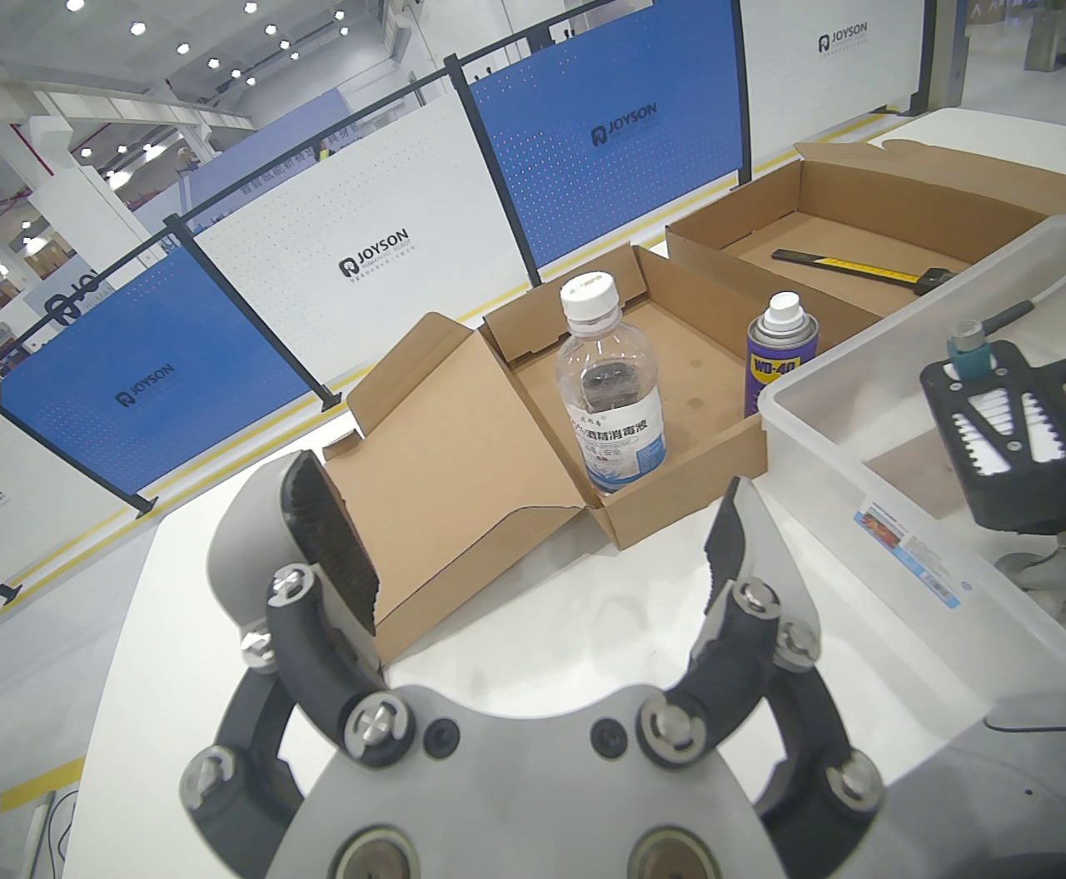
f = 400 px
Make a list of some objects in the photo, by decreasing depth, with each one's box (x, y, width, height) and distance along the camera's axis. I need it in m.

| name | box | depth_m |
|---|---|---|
| blue white partition panel | [2, 249, 305, 244] | 2.133 |
| blue white partition panel | [197, 93, 329, 288] | 2.089 |
| blue white partition panel | [471, 0, 271, 266] | 2.049 |
| open cardboard box | [666, 141, 400, 179] | 0.393 |
| open cardboard box | [326, 246, 440, 415] | 0.365 |
| yellow black measuring tool | [771, 249, 185, 46] | 0.354 |
| clear plastic bin | [760, 216, 306, 485] | 0.288 |
| blue spray can | [745, 291, 74, 126] | 0.260 |
| clear plastic bottle | [556, 272, 109, 221] | 0.233 |

